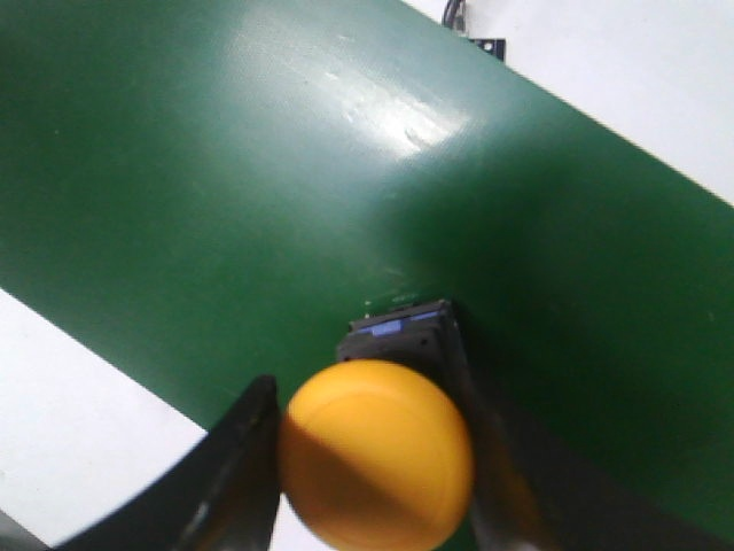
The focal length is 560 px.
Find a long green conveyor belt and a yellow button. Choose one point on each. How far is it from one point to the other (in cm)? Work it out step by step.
Long green conveyor belt: at (241, 177), depth ≈ 18.0 cm
Yellow button: at (375, 462), depth ≈ 9.4 cm
Difference in the image plane ≈ 7.3 cm
Depth difference = 18.0 - 9.4 = 8.6 cm
Total distance = sqrt(difference in the image plane^2 + depth difference^2) = sqrt(7.3^2 + 8.6^2) = 11.3 cm
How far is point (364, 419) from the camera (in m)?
0.095
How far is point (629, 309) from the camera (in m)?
0.166
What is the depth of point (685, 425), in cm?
16.8
